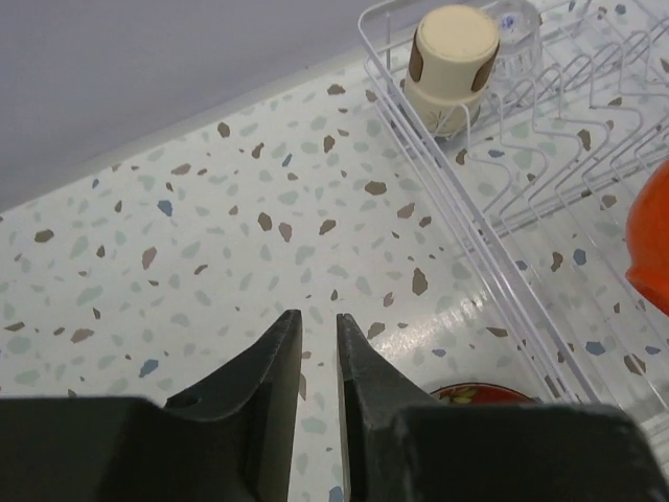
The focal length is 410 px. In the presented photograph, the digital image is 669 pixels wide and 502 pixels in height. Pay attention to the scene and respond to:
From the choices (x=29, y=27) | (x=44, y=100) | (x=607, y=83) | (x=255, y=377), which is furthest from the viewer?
(x=607, y=83)

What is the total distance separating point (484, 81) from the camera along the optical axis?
0.337 metres

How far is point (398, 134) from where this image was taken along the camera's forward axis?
42.1 centimetres

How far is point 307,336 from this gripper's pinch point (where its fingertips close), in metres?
0.215

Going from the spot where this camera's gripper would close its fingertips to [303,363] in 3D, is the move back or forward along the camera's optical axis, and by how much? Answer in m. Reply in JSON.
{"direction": "forward", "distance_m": 0.201}

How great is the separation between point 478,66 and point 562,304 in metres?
0.214

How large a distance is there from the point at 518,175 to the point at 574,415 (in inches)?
16.08

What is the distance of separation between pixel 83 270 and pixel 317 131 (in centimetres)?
26.8

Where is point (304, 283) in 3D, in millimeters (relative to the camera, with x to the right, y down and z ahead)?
(-33, 27, 373)

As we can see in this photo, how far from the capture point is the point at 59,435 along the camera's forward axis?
0.032 metres

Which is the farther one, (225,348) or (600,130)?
(600,130)

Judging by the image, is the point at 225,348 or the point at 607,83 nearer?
the point at 225,348

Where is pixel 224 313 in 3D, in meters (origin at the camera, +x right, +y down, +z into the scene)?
(-0.105, 0.053, 0.367)

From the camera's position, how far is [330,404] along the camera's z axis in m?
0.337

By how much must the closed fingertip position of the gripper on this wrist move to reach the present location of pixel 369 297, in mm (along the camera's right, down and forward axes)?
(33, 14, 218)

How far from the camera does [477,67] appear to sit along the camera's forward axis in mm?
317

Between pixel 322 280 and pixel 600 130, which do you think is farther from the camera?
pixel 600 130

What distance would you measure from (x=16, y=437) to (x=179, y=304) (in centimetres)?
36.3

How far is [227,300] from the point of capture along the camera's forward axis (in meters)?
0.371

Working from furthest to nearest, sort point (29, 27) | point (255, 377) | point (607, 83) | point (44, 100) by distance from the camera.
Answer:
point (607, 83)
point (44, 100)
point (29, 27)
point (255, 377)

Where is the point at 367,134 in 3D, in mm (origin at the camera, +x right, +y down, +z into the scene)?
(27, -124, 423)

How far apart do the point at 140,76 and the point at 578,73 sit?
0.441 meters

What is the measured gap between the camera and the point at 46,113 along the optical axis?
1.229 feet

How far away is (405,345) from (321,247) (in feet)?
0.384

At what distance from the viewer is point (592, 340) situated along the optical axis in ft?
1.129

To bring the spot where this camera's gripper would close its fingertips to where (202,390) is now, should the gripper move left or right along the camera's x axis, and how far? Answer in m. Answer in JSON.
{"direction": "left", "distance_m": 0.019}

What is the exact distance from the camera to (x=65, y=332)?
1.207 feet
